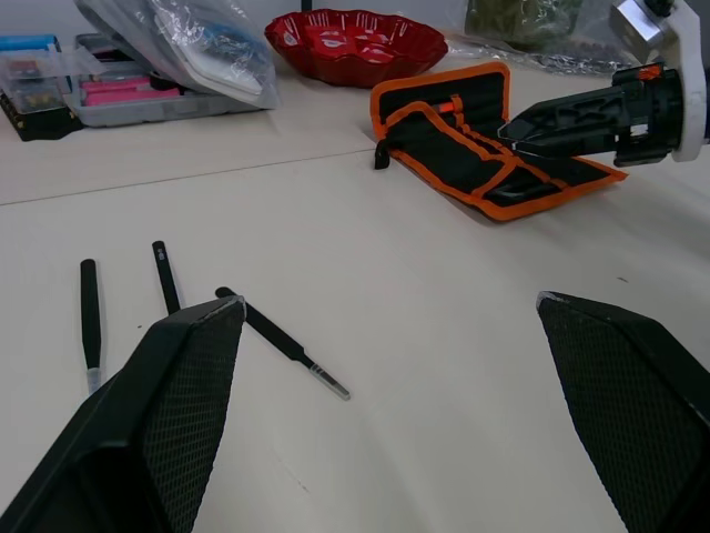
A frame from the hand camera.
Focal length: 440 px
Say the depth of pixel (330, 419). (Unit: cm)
Approx. 21.3 cm
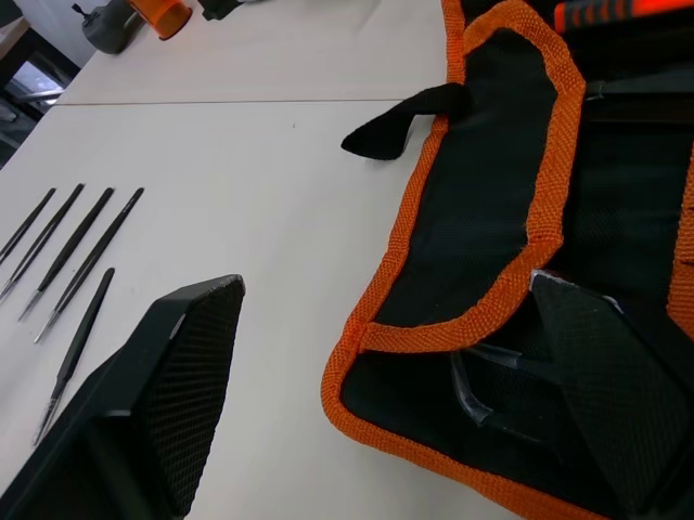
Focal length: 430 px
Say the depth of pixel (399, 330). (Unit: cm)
Approx. 14.5 cm
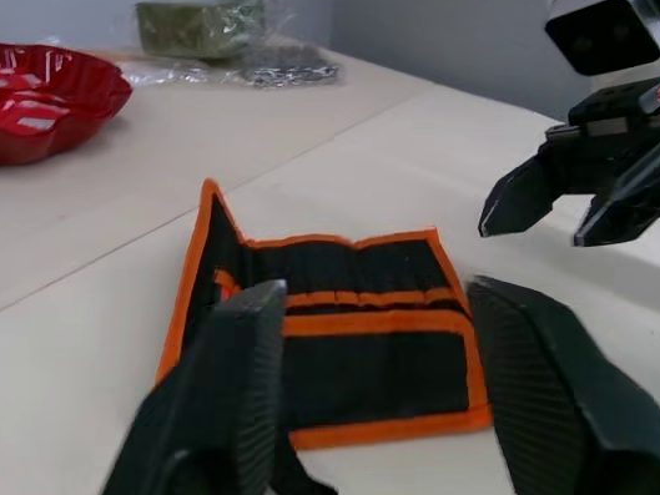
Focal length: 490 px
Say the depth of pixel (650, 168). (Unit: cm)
Approx. 19.9 cm
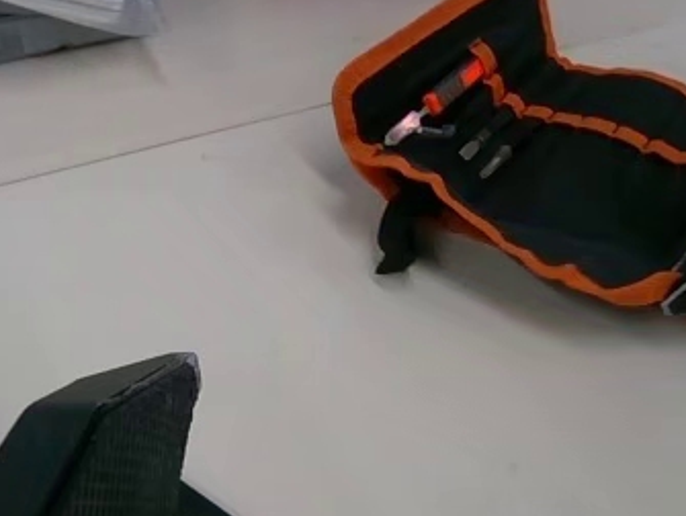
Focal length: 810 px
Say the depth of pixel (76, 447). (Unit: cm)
Approx. 7.0 cm
